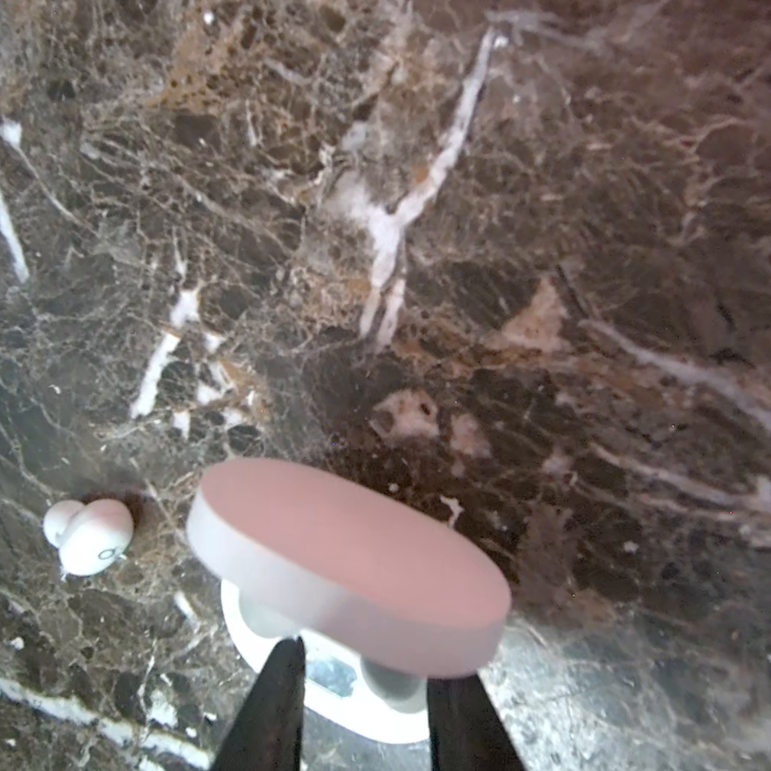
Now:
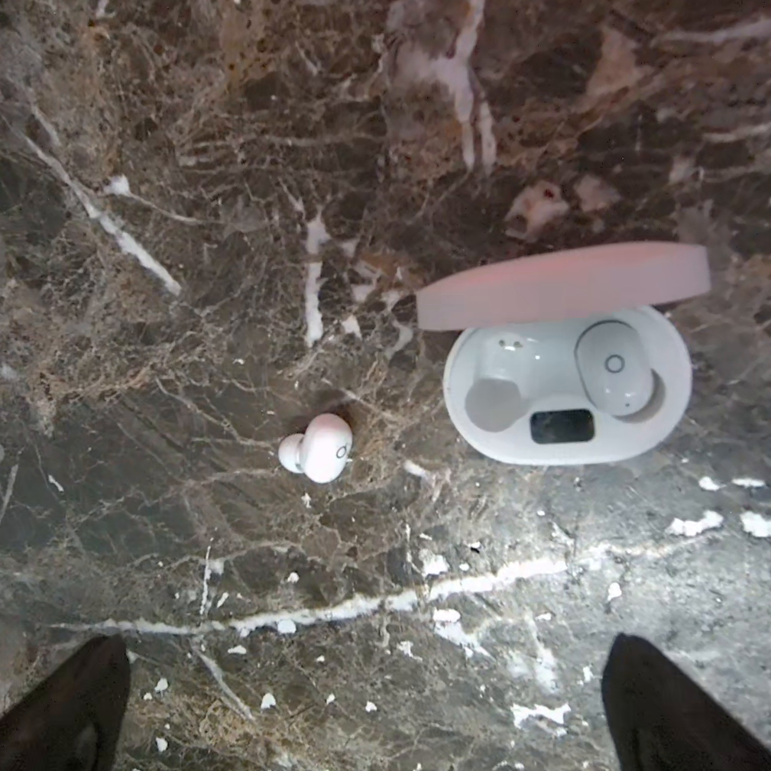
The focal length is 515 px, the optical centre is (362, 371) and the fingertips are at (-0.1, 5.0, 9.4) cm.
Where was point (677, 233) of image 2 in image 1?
[528, 523]
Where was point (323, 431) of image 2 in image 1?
[99, 522]
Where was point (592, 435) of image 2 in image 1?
[347, 695]
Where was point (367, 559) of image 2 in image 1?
[98, 668]
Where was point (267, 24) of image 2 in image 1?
[227, 64]
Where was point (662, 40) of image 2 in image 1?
[592, 326]
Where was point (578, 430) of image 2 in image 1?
[337, 682]
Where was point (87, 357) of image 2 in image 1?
out of view
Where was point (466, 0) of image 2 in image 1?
[427, 167]
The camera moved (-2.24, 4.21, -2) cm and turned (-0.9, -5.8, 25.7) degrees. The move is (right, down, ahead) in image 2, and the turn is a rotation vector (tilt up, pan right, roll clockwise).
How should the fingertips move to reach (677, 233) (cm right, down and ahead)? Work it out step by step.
In image 1: (528, 523)
Lens distortion: small, but non-square pixels can throw off triangulation
Estimated depth ≈ 13.3 cm
Right of the camera ≈ 8.2 cm
Down from the camera ≈ -3.3 cm
Offset = (right, down, depth) - fingertips = (8.2, -3.3, 13.3) - (-0.1, 5.0, 9.4) = (8.3, -8.3, 3.9) cm
Between the fingers? no
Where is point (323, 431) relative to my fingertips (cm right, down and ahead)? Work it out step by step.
In image 1: (99, 522)
Lens distortion: small
Without the rotation = (99, 522) rotated by (0.9, 5.8, -25.7) degrees = (246, 592)
Shift in y = 592 - 431 = 161 px
Pixels from centre = 592 - 371 = 221 px
Depth = (focal length × move down - pixels from centre × move ahead) / shift = (515 × 4.21 - 221 × (-2)) / 161 = (2168.15 - (-442)) / 161 = 2610.15 / 161 = 16.2 cm
Right of the camera = (x - centre x) × depth / focal length = (323 - 362) × 16.2 / 515 = -1.2 cm
Down from the camera = (y - centre y) × depth / focal length = (431 - 371) × 16.2 / 515 = 1.9 cm
Offset = (right, down, depth) - fingertips = (-1.2, 1.9, 16.2) - (-0.1, 5.0, 9.4) = (-1.1, -3.1, 6.8) cm
Between the fingers? no
